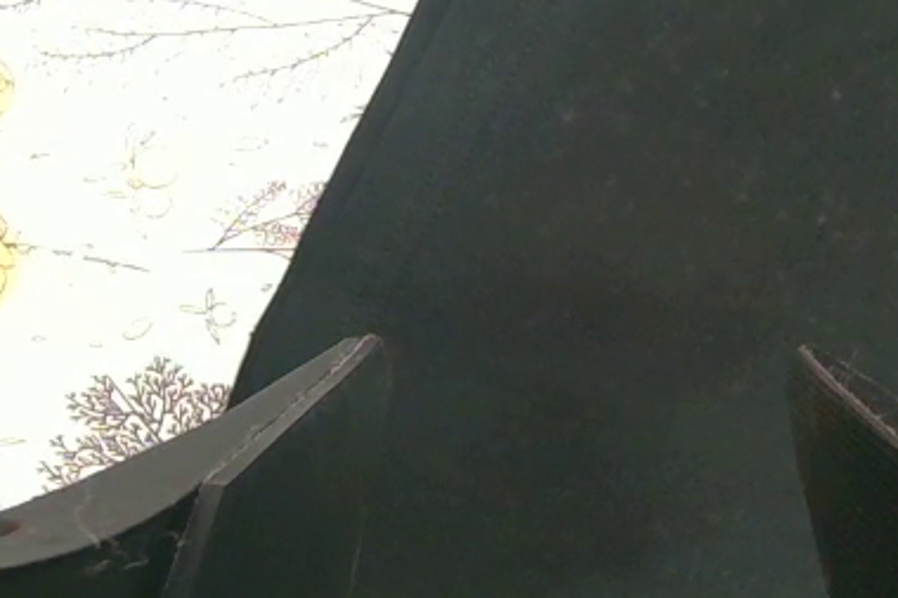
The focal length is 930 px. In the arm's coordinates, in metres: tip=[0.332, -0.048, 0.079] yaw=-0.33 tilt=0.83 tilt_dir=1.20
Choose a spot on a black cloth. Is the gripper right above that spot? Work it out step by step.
Black cloth: pixel (809, 39)
Going straight down, the gripper lands at: (570, 319)
Gap right in the picture ≈ 0.053 m
Gap up in the picture ≈ 0.064 m
Picture right, in the arm's axes = (cos(yaw), sin(yaw)) = (cos(-0.33), sin(-0.33)) = (0.946, -0.324)
Picture up, in the arm's axes = (-sin(yaw), cos(yaw)) = (0.324, 0.946)
Move = gap right × picture right + gap up × picture up = 0.053 × (0.946, -0.324) + 0.064 × (0.324, 0.946) = (0.071, 0.043) m
New position = tip + move = (0.332, -0.048) + (0.071, 0.043) = (0.403, -0.005) m
Distance to move = √(0.071² + 0.043²) = 0.083 m
Lined up (within 0.02 m)? 0.083 ≥ 0.02, so no
